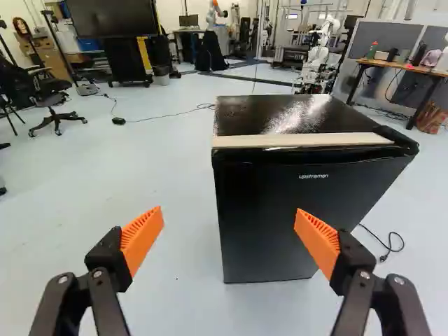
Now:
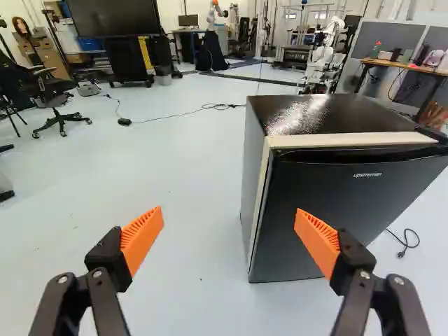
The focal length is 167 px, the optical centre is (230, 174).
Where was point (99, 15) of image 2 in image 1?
[99, 16]
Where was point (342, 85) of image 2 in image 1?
[339, 86]
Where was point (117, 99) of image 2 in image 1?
[114, 98]
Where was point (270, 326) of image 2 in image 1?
[241, 327]
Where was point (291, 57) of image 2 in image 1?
[291, 57]
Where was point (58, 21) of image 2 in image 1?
[57, 22]
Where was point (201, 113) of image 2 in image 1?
[195, 112]
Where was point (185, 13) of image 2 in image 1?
[186, 13]
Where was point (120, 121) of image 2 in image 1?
[114, 120]
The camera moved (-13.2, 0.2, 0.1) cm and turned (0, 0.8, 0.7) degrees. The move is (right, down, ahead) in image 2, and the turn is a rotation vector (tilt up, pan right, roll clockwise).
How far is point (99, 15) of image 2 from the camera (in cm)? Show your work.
Match in image 1: (99, 16)
Lens distortion: too large to triangulate
Depth ≈ 288.2 cm
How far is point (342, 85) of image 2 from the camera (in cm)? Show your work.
Match in image 1: (339, 86)
Lens distortion: small
Corrected for the turn = (339, 86) rotated by (0, -0.8, -0.7) degrees = (335, 85)
Disparity in x = 335 - 342 = -7 px, too small to triangulate
Depth ≈ 302.2 cm
